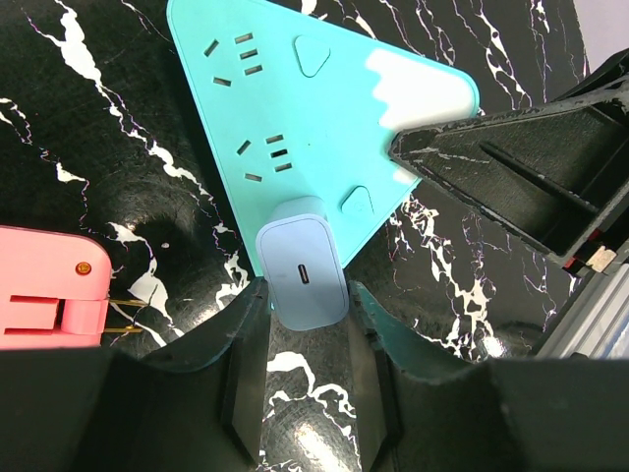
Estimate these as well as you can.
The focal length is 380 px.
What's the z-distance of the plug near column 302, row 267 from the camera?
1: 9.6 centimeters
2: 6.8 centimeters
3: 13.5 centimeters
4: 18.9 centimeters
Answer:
3
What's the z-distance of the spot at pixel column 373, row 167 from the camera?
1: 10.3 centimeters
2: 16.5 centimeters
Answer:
2
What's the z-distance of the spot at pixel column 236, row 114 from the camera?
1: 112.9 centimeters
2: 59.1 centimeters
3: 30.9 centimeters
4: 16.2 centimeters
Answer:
4
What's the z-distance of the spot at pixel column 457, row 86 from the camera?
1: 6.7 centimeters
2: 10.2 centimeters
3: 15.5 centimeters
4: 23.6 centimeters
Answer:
3
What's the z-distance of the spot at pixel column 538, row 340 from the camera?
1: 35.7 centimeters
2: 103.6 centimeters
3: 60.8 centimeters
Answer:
1
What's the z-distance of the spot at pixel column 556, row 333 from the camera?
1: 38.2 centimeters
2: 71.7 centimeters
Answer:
1
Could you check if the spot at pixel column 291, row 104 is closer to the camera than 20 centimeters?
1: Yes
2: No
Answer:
1
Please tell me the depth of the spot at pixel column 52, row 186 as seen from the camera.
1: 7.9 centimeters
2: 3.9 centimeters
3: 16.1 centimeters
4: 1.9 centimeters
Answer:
3
